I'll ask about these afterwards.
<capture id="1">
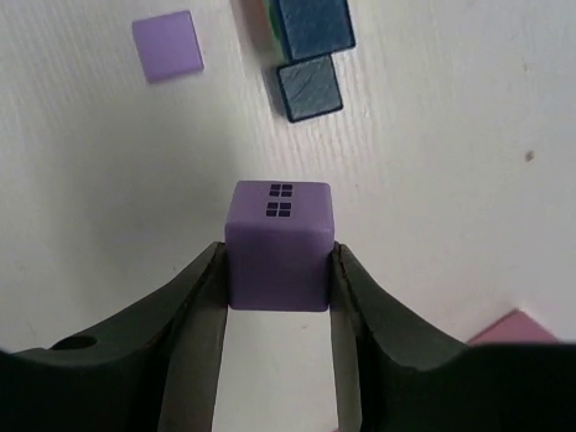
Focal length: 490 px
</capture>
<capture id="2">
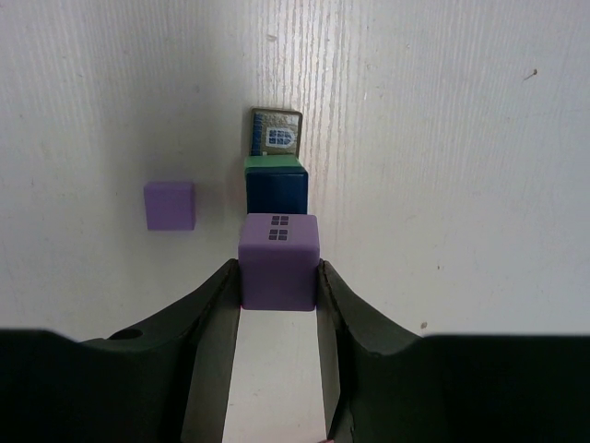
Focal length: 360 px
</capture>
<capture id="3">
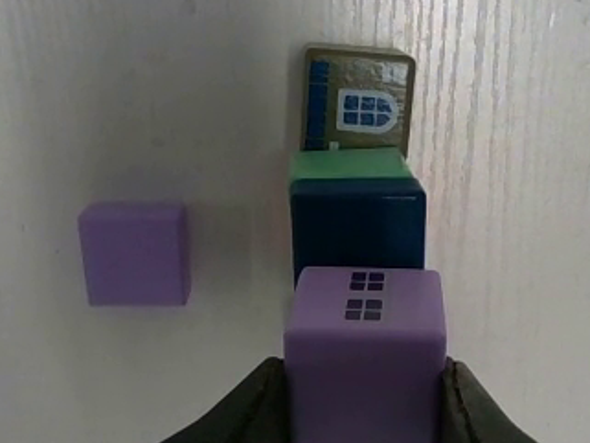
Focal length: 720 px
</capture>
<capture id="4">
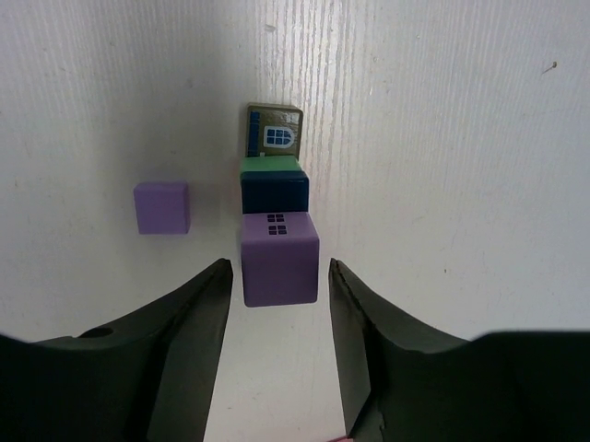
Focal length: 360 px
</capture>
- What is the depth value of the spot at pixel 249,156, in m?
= 0.196
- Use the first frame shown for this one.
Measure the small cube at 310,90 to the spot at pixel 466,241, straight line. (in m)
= 0.149
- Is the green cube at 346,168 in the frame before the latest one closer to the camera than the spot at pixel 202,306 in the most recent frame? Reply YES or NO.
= NO.
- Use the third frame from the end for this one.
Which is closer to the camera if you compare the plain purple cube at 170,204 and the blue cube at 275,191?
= blue cube
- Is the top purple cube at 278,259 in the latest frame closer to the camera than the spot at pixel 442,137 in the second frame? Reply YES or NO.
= YES.
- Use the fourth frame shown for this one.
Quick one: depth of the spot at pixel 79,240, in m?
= 0.233
